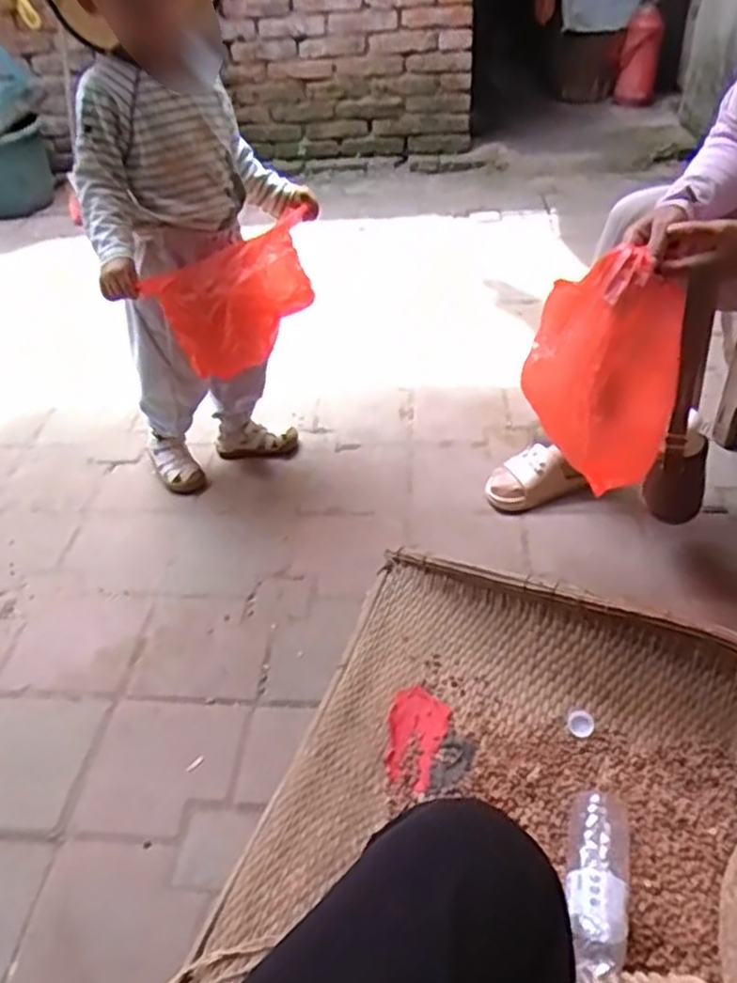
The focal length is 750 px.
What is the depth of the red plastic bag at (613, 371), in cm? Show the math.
Edge pixels: (644, 246), (581, 476)
Physical size ≈ 30.6 cm
Size in the image = √((644 − 581)² + (476 − 246)²) = 238 px
Distance = focal length × physical size ÷ size in the image = 750 × 30.6 ÷ 238 = 96.4 cm
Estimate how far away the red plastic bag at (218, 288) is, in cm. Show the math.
Edge pixels: (139, 293), (305, 213)
Physical size ≈ 30.7 cm
Size in the image = √((305 − 139)² + (293 − 213)²) = 184 px
Distance = focal length × physical size ÷ size in the image = 750 × 30.7 ÷ 184 = 125.1 cm
